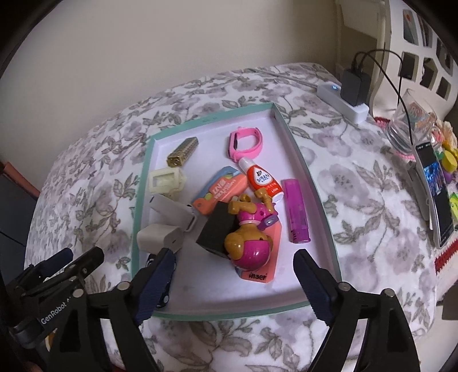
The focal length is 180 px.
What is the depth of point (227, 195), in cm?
20.5
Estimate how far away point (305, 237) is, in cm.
17.5
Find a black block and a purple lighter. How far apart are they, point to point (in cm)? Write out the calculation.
Black block: pixel (217, 232), depth ≈ 16.6 cm
Purple lighter: pixel (298, 212), depth ≈ 18.9 cm
Offset in the image plane ≈ 9.0 cm
Depth offset = 18.9 - 16.6 = 2.3 cm
Straight-line distance = √(offset in the image plane² + depth offset²) = √(9.0² + 2.3²) = 9.3 cm
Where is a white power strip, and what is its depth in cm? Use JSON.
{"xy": [342, 103], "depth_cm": 24.5}
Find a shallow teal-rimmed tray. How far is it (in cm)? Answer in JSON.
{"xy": [312, 183], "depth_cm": 18.4}
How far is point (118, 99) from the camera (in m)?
0.452
